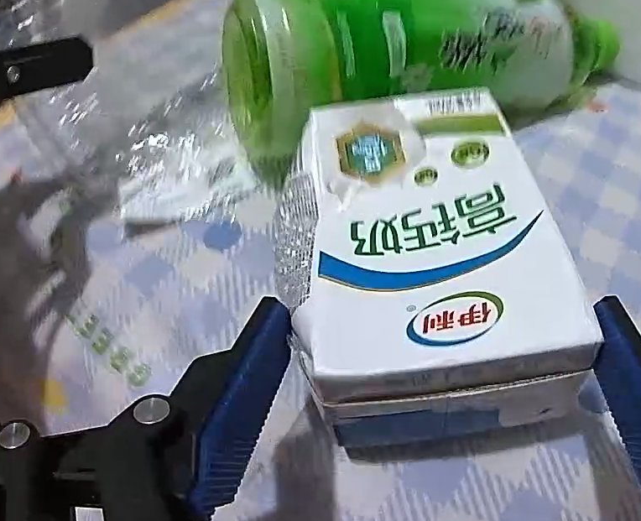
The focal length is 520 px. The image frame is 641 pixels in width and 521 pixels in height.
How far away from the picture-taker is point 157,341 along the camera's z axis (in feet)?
0.561

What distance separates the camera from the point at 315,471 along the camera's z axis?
139 mm

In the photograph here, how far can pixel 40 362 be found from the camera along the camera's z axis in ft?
0.580

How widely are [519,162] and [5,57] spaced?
0.181 meters

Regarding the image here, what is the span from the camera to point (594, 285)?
0.166m

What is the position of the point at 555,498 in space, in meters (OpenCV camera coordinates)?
(0.061, 0.071, 0.126)

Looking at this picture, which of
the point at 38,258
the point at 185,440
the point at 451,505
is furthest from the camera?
the point at 38,258

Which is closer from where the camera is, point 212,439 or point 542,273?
point 212,439

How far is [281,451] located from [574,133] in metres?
0.188

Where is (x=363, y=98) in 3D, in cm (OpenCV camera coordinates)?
(1.4, -5.6, 17.5)

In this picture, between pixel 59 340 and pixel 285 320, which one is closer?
pixel 285 320

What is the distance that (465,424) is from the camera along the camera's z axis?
0.120 m

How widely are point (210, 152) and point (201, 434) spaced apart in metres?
0.171

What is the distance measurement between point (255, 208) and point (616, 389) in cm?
14.5

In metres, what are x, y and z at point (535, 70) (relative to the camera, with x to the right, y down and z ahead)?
(0.092, -0.082, 0.200)

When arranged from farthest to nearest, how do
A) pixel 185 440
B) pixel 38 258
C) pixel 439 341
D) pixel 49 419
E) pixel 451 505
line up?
pixel 38 258, pixel 49 419, pixel 451 505, pixel 439 341, pixel 185 440

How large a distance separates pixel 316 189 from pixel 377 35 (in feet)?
0.221

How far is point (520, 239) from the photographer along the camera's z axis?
0.385 feet

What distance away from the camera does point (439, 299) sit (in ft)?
0.363

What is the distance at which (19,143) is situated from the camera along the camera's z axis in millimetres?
263

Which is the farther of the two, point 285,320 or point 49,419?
point 49,419

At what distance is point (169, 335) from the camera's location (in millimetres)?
171

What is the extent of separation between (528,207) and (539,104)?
122mm
